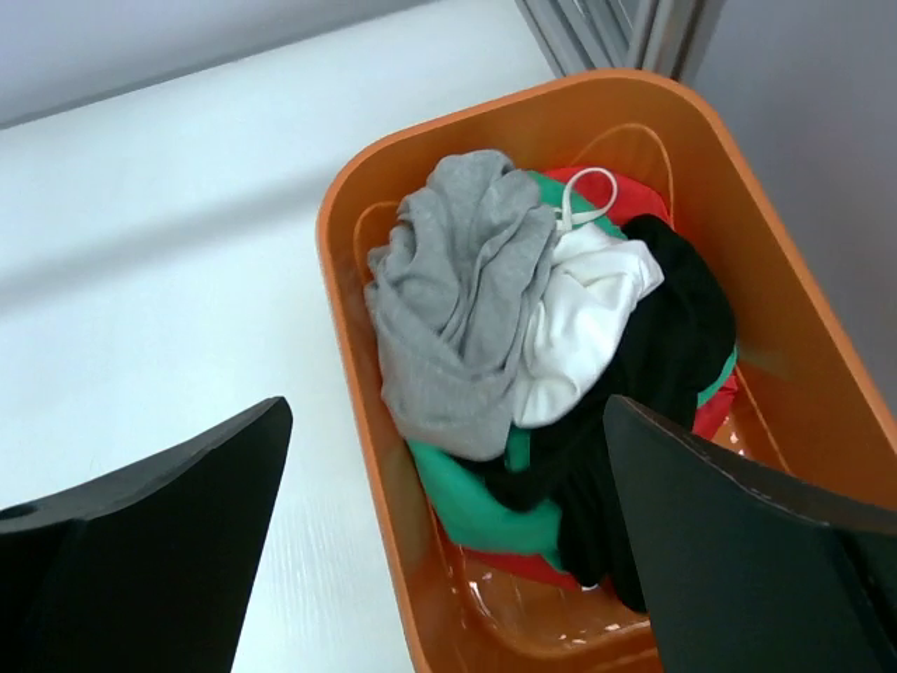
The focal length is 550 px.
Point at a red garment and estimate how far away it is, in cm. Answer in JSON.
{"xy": [637, 199], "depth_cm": 41.6}
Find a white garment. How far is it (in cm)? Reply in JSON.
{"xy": [599, 276], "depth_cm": 32.3}
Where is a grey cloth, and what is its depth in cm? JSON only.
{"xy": [459, 283], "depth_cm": 33.8}
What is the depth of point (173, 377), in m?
0.53
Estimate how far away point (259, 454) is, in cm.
12.7
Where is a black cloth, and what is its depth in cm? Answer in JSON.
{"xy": [677, 342], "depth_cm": 33.8}
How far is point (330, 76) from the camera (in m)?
0.63
